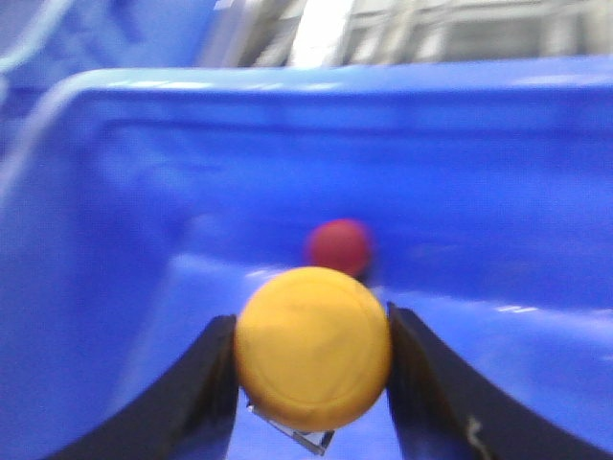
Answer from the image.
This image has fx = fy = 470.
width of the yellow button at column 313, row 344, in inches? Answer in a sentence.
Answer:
Edge to edge, the yellow button at column 313, row 344 spans 1.2 inches.
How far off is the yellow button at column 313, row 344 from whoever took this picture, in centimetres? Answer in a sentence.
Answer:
The camera sees the yellow button at column 313, row 344 at a depth of 10.4 centimetres.
